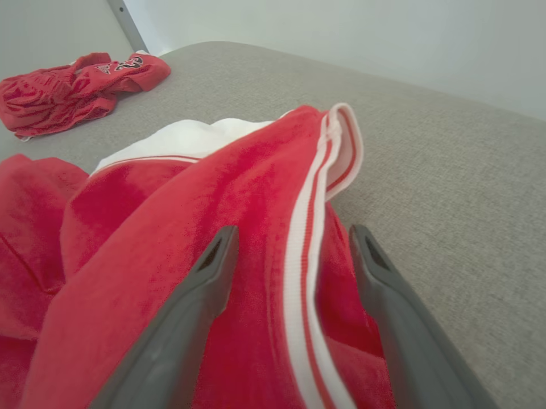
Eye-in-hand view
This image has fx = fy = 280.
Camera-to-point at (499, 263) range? approximately 14.5 centimeters
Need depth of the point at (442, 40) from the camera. approximately 34.0 centimeters
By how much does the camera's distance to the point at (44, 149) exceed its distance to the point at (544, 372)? approximately 17.7 centimeters
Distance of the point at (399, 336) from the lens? approximately 6.4 centimeters
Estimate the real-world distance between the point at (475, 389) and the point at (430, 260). approximately 11.6 centimeters
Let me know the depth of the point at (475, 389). approximately 5.0 centimeters
